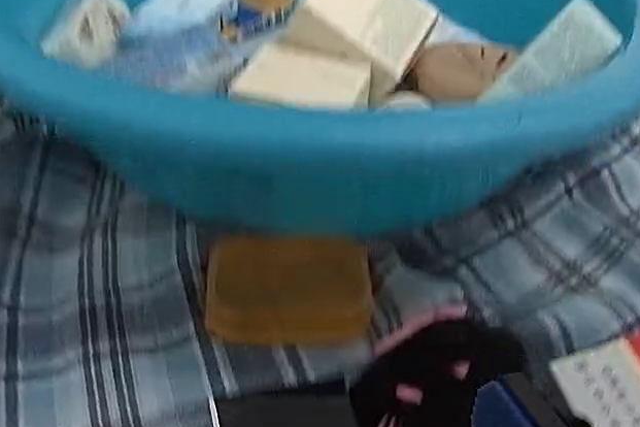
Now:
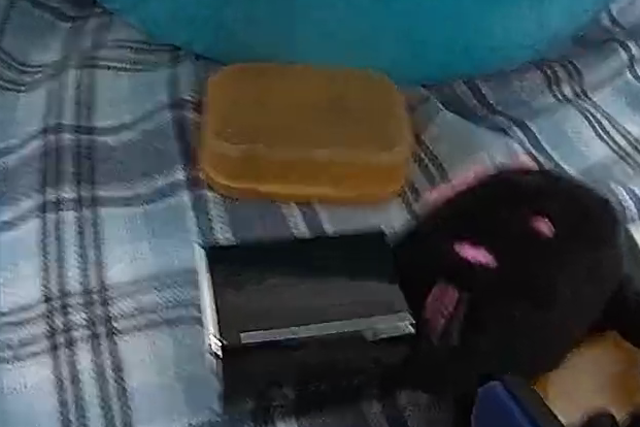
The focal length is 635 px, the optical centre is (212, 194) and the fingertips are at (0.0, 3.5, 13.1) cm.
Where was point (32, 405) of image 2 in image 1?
out of view
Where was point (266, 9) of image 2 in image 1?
[251, 193]
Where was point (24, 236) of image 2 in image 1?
[72, 380]
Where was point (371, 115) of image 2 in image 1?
[338, 279]
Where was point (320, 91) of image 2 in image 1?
[298, 256]
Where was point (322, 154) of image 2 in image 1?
[300, 310]
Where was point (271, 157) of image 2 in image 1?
[261, 314]
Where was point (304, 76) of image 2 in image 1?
[285, 244]
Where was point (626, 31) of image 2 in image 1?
[566, 160]
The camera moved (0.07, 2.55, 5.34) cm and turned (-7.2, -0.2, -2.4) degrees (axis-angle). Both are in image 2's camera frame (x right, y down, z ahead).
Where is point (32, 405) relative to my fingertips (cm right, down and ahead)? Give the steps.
Match in image 1: out of view, so can't triangulate
Estimated depth ~ 13.9 cm
Right of the camera ~ -4.2 cm
Down from the camera ~ 4.9 cm
Offset = (right, down, depth) - fingertips = (-4.2, 4.9, 13.9) - (0.0, 3.5, 13.1) = (-4.2, 1.4, 0.8) cm
Between the fingers? maybe
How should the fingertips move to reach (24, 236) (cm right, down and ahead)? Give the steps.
Match in image 1: (72, 380)
Lens distortion: too large to triangulate
Estimated depth ~ 17.3 cm
Right of the camera ~ -5.3 cm
Down from the camera ~ 1.2 cm
Offset = (right, down, depth) - fingertips = (-5.3, 1.2, 17.3) - (0.0, 3.5, 13.1) = (-5.3, -2.3, 4.2) cm
Between the fingers? no
